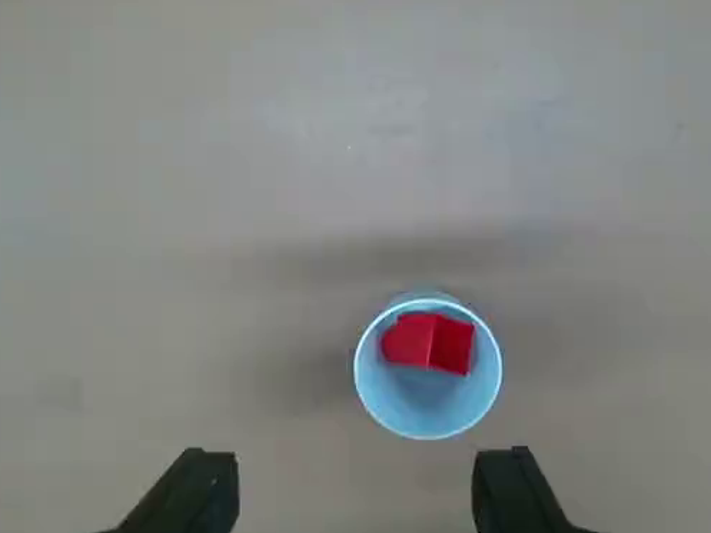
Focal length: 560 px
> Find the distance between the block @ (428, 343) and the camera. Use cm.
30.6
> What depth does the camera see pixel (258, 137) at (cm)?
35.2
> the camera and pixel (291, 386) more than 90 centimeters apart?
Nope.
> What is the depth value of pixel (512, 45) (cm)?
33.0
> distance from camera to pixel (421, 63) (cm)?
33.7
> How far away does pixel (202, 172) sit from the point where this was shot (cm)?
35.8
